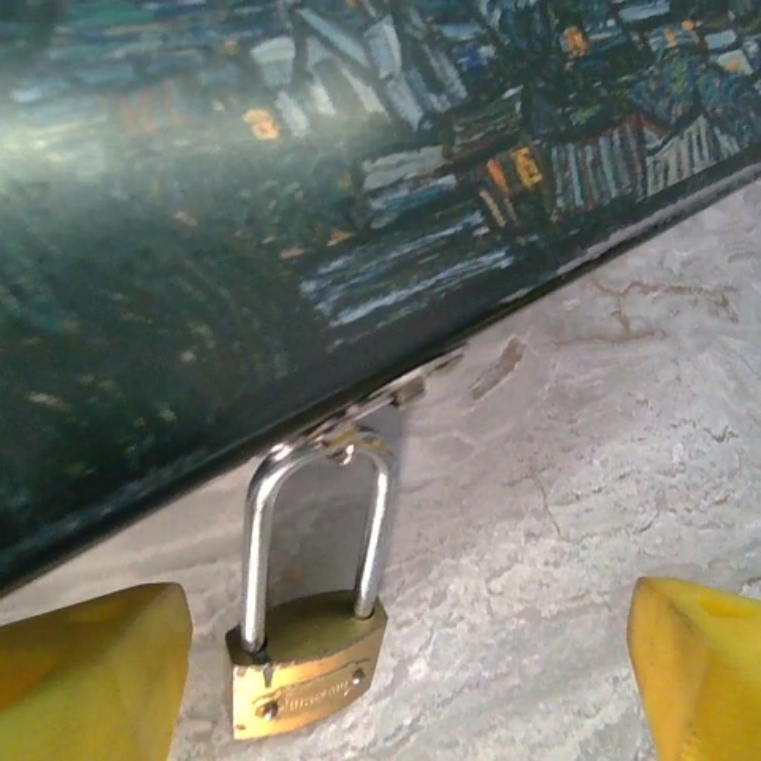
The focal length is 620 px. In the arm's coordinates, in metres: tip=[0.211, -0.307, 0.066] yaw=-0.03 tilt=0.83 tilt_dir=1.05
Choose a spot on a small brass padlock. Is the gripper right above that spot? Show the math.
Small brass padlock: at (303, 657)
Where the gripper would land: (318, 597)
Error right in the image ≈ -0.006 m
Error up in the image ≈ -0.009 m
Image right, in the arm's axes = (cos(yaw), sin(yaw)) = (cos(-0.03), sin(-0.03)) = (1.000, -0.030)
Image up, in the arm's axes = (-sin(yaw), cos(yaw)) = (0.030, 1.000)
Move = error right * image right + error up * image up = -0.006 * (1.000, -0.030) + (-0.009) * (0.030, 1.000) = (-0.006, -0.009) m
Goal = tip + move = (0.211, -0.307) + (-0.006, -0.009) = (0.205, -0.316) m
Distance to move = sqrt((-0.006)^2 + (-0.009)^2) = 0.011 m
Lined up (within 0.02 m)? 0.011 < 0.02, so yes
